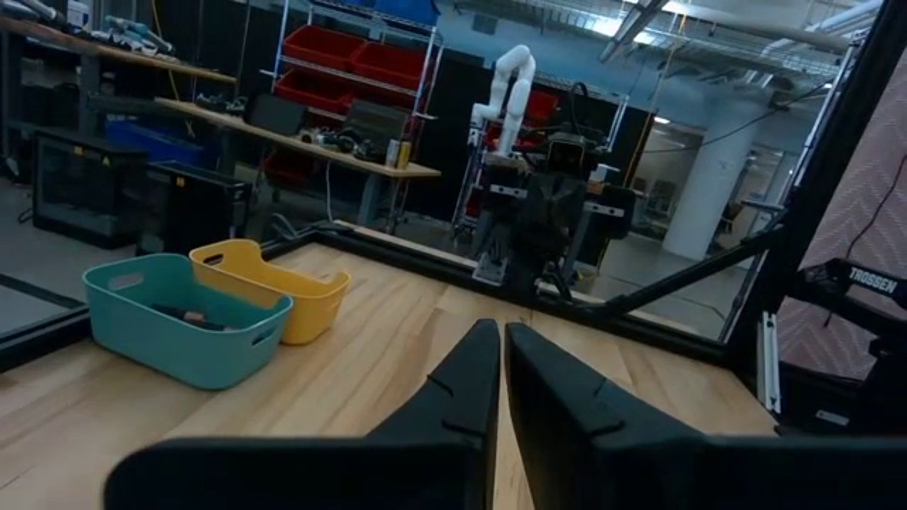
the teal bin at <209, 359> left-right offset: 20.4 cm left
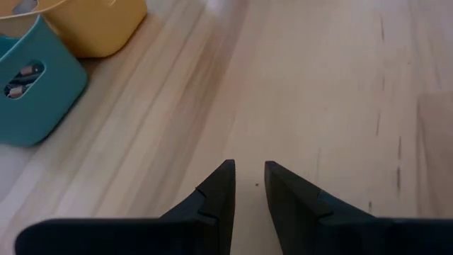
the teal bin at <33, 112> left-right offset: 15.9 cm left
